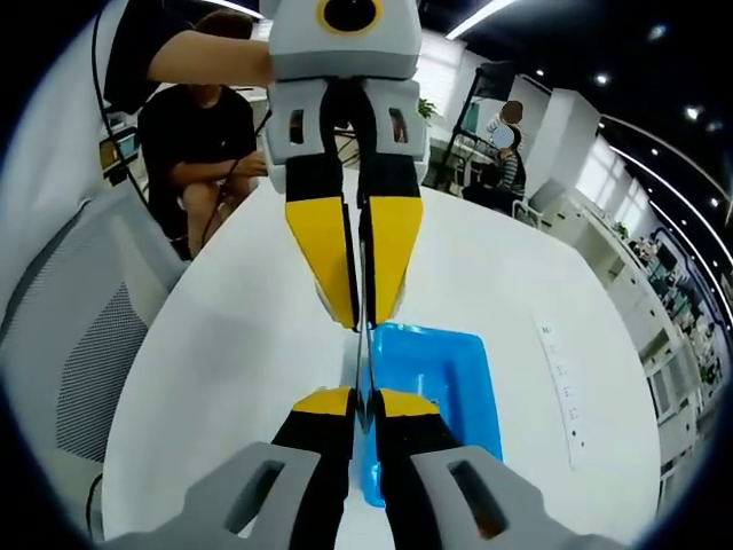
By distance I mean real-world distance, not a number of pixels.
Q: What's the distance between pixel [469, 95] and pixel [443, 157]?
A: roughly 57.1 cm
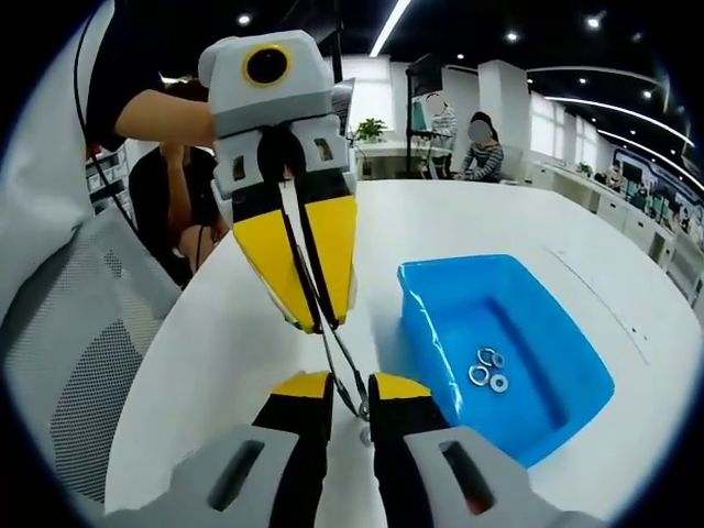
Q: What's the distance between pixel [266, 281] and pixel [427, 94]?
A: roughly 198.7 cm
